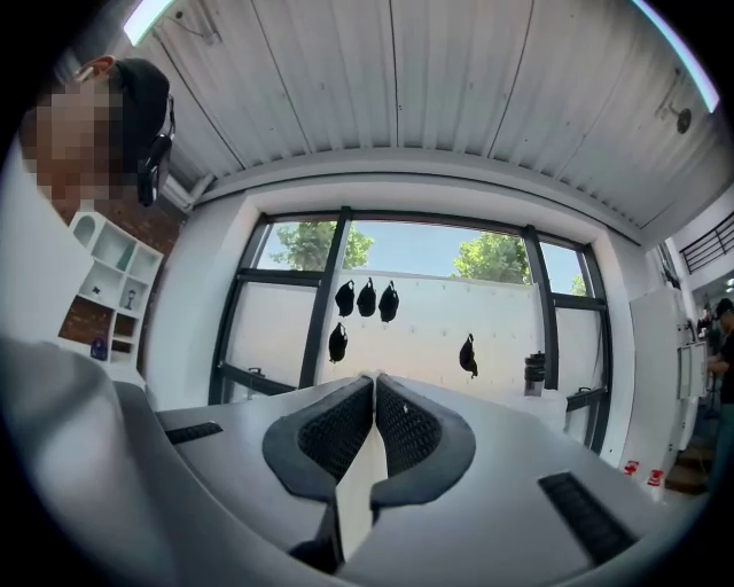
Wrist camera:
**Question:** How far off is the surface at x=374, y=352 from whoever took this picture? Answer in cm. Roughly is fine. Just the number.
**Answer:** 111

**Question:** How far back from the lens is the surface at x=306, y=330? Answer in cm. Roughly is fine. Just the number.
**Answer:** 117

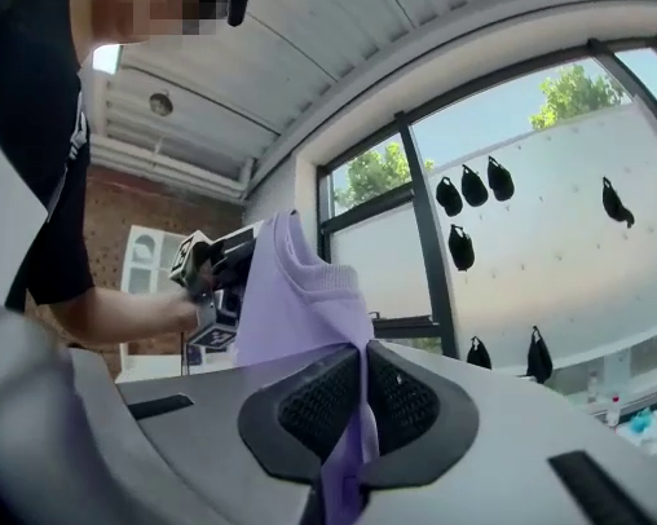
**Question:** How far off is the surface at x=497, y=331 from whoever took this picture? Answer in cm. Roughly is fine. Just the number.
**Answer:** 73

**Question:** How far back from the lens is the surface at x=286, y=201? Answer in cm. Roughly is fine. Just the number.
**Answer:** 168

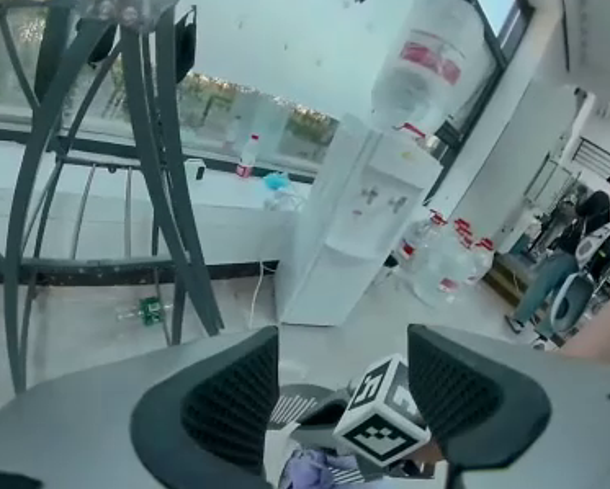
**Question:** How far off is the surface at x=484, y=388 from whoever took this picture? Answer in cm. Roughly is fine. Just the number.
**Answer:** 5

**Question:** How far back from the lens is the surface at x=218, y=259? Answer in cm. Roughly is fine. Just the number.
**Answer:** 104

